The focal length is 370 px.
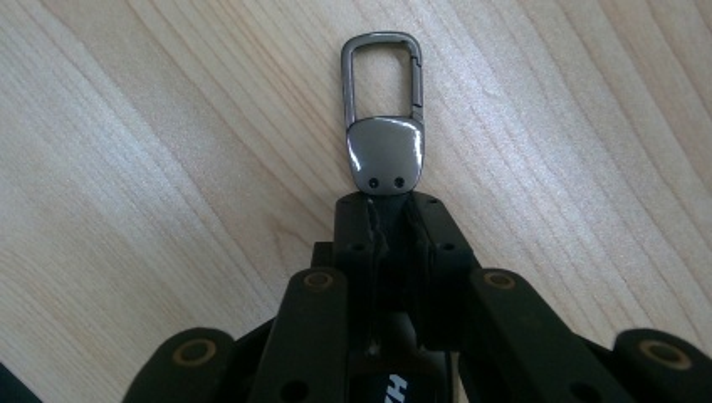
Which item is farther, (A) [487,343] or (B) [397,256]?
(B) [397,256]

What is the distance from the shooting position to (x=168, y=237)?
0.361ft

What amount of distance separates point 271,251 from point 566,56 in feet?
0.335

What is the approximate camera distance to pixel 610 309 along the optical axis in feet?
0.380

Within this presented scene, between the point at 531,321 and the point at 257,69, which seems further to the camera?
the point at 257,69

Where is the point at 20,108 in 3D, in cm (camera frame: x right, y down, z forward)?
(-9.5, -2.6, 10.3)

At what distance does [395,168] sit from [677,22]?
0.092m

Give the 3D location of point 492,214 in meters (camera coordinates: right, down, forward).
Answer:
(0.041, 0.004, 0.110)

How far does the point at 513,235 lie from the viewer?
111 millimetres

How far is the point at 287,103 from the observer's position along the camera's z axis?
10.3cm

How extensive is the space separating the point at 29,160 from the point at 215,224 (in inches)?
2.21

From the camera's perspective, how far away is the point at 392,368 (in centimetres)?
8.2

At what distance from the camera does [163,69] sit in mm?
101

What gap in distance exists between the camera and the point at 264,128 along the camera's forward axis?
105mm

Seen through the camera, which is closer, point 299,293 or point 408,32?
point 299,293

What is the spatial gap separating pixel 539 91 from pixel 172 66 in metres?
0.104

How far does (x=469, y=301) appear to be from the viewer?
6.9 cm

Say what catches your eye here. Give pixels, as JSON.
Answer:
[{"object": "small grey metal carabiner clip", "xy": [383, 108]}]
